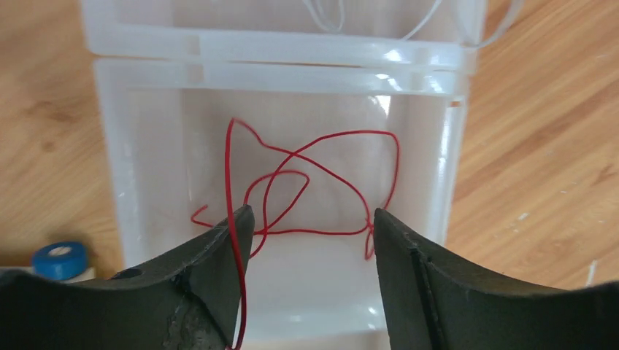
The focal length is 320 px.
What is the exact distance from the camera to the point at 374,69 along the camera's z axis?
0.413 ft

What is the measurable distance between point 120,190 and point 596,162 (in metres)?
0.330

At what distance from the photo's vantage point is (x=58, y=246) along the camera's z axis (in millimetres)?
200

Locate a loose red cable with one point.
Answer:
[319,168]

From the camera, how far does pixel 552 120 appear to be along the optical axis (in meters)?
0.235

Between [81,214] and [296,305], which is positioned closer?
[296,305]

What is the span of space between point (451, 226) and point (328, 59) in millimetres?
184

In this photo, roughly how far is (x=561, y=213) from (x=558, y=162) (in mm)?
47

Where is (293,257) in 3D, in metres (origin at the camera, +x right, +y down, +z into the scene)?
(-0.014, 0.051, 0.201)

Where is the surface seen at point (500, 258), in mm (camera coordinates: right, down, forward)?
(158, 69, 266)

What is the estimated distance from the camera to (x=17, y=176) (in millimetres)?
191

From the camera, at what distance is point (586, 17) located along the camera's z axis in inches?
8.44

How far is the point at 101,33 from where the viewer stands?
0.109 m

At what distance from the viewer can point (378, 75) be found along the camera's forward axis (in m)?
0.127

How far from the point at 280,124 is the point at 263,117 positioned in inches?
0.47

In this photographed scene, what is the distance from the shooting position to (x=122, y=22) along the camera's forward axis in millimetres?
110

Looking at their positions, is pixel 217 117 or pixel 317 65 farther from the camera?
pixel 217 117

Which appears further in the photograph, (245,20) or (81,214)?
(81,214)
